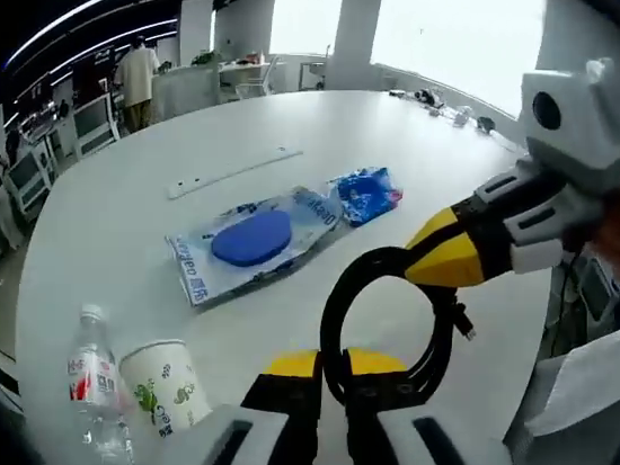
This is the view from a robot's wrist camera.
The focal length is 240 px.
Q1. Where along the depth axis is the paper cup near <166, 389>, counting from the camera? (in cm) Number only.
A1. 11.9

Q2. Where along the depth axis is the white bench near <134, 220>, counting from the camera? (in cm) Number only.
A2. 32.3

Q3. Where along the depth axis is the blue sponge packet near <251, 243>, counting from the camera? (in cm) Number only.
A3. 28.2

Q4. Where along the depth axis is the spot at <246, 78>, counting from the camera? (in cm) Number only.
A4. 273.6

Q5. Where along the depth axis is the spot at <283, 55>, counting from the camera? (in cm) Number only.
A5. 320.2

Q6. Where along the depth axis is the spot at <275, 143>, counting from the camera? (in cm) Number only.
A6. 52.9

